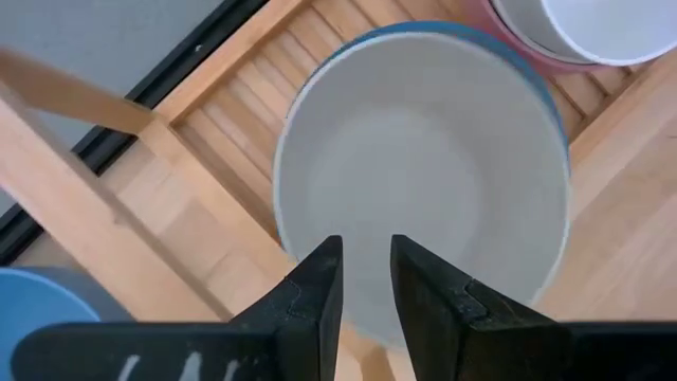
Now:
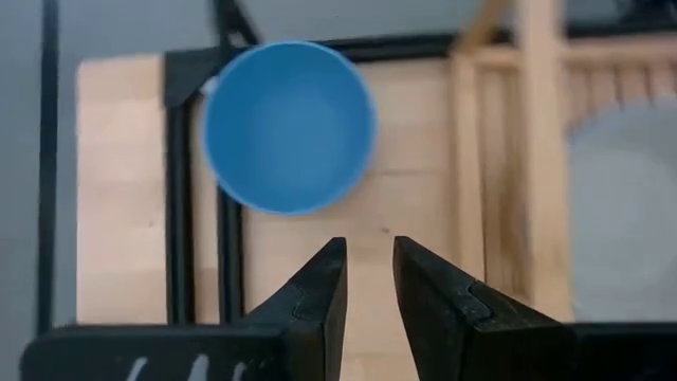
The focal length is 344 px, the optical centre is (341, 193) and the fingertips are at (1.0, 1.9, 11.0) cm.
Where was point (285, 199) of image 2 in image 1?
out of view
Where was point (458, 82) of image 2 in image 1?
[163, 156]
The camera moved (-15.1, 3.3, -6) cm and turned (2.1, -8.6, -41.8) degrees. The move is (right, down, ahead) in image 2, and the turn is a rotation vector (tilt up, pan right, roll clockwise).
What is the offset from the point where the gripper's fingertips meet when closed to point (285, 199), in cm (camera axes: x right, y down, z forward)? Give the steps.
In image 1: out of view, so can't triangulate
Estimated depth ≈ 31.2 cm
Right of the camera = (x − centre x) × depth / focal length = (285 − 341) × 31.2 / 344 = -5.1 cm
Down from the camera = (y − centre y) × depth / focal length = (199 − 193) × 31.2 / 344 = 0.5 cm
Offset = (right, down, depth) − fingertips = (-5.1, 0.5, 31.2) − (1.0, 1.9, 11.0) = (-6.1, -1.4, 20.2) cm
If I closed now, would that point be between the fingertips? no
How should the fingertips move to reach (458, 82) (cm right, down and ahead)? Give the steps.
In image 1: (163, 156)
Lens distortion: small
Corrected for the turn = (163, 156) rotated by (-2.1, 8.6, 41.8) degrees = (281, 84)
Shift in x = 281 − 458 = -177 px
Pixels from centre = 281 − 341 = -60 px
Depth = (focal length × move right − pixels from centre × move ahead) / shift = (344 × (-15.1) − (-60) × (-6)) / (-177) = (-5194.4 − 360) / (-177) = -5554.4 / (-177) = 31.4 cm
Right of the camera ≈ 10.8 cm
Down from the camera ≈ -10.3 cm
Offset = (right, down, depth) − fingertips = (10.8, -10.3, 31.4) − (1.0, 1.9, 11.0) = (9.8, -12.2, 20.4) cm
If I closed now, would that point be between the fingertips? no
